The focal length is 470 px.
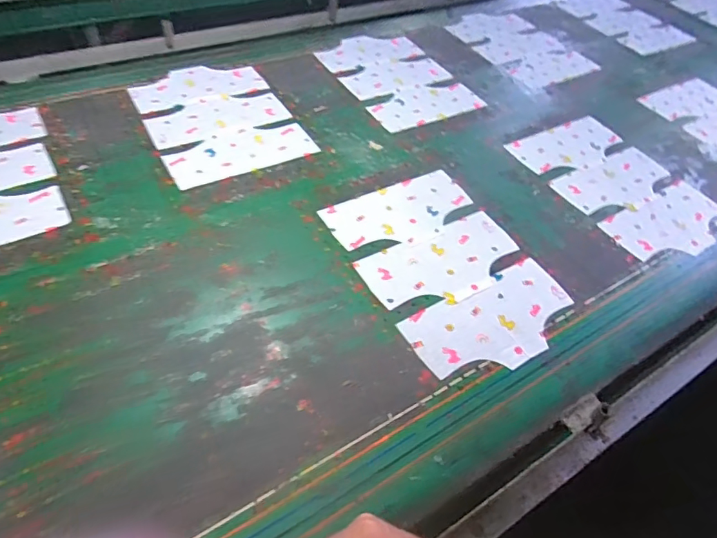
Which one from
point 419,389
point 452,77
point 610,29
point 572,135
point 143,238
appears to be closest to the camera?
point 419,389

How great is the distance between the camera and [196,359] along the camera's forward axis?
27.28 inches

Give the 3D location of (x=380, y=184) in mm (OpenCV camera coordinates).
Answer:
(47, -178, 984)

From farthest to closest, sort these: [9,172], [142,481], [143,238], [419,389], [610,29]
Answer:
[610,29], [9,172], [143,238], [419,389], [142,481]

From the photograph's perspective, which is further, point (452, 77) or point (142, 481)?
point (452, 77)

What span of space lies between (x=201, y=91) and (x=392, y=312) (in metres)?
0.77

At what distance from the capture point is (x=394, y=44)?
1410mm

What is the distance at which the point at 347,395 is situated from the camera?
0.67 metres

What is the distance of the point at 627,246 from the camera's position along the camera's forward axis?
0.94 meters

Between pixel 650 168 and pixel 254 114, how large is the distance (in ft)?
3.10

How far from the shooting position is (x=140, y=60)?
49.24 inches

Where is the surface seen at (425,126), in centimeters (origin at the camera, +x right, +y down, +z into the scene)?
(16.5, -34.8, 114.4)

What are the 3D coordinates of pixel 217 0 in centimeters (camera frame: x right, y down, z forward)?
(-51.3, -97.9, 170.5)

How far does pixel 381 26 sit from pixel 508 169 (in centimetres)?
73.1

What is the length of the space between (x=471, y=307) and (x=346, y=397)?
274 millimetres

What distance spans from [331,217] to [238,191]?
19.7 cm

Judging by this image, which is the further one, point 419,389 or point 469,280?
point 469,280

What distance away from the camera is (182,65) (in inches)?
48.88

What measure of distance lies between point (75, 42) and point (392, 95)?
3.649ft

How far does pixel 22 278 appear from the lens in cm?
75.1

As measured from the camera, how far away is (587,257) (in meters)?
0.91

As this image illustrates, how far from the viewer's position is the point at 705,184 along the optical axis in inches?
43.38

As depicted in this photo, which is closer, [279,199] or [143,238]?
[143,238]
